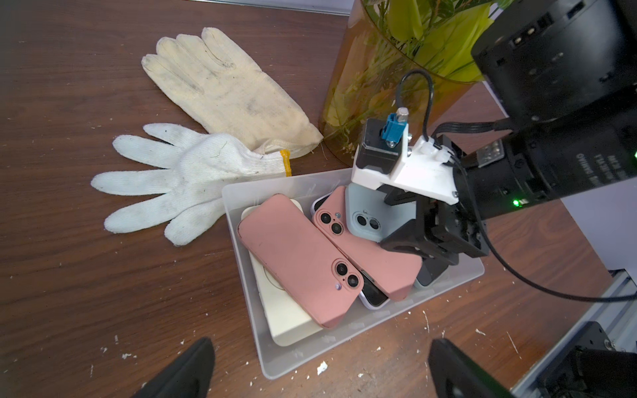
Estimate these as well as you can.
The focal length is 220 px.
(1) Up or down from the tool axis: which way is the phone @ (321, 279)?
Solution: Down.
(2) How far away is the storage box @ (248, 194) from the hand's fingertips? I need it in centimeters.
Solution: 20.0 cm.
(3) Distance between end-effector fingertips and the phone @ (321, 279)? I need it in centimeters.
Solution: 15.5 cm.
